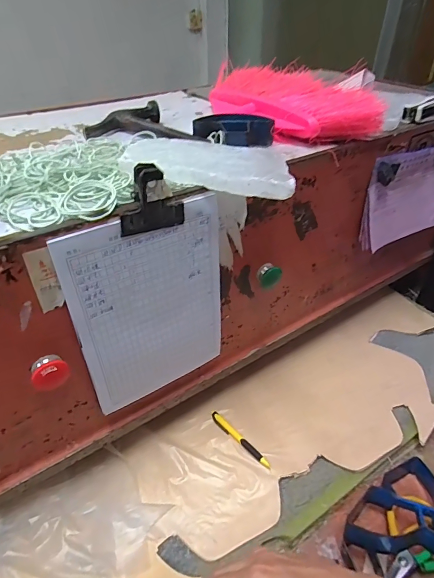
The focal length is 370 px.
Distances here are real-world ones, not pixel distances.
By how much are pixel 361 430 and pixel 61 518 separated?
48.8 centimetres

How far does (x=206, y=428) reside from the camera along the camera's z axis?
632mm

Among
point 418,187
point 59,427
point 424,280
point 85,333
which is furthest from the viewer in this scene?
point 424,280

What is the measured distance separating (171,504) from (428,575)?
35.9cm

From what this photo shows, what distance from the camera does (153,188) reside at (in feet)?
1.237

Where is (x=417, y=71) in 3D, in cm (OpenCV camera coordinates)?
(88.8, -96.4, 163.1)

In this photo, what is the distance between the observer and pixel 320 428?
645 mm

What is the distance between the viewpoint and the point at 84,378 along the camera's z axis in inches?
18.05

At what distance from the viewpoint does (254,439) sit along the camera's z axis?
62.3cm

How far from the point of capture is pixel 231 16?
239.3 cm

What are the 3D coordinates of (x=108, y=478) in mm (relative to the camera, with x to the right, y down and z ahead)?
(-165, 289, 562)

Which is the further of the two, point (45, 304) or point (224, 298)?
point (224, 298)

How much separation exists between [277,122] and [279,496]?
55.4 cm

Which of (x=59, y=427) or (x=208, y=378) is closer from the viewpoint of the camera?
(x=59, y=427)

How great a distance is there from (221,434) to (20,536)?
0.307 m

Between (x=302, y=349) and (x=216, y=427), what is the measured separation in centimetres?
24.8

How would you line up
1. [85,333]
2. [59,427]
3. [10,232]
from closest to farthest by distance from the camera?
[10,232] < [85,333] < [59,427]

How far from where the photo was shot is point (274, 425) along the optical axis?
2.120 feet

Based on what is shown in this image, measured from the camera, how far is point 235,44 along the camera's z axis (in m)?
2.497

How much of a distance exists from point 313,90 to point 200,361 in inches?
17.89

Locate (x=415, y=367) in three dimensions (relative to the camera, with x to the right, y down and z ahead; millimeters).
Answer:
(398, 157, 738)

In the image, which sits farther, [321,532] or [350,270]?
[350,270]

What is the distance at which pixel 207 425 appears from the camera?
25.09 inches
